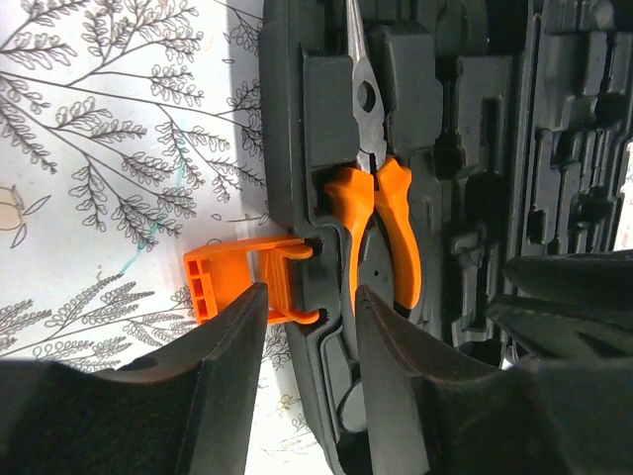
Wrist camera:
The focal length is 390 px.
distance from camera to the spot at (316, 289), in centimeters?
Approx. 15.6 cm.

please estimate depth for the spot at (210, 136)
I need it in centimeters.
Approx. 14.8 cm.

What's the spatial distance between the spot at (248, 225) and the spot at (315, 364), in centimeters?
Approx. 6.8 cm.

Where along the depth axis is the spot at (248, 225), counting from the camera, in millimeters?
Approx. 165 mm.

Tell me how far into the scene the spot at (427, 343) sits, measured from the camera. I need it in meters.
Approx. 0.088 m.

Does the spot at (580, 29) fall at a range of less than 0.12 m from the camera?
No.

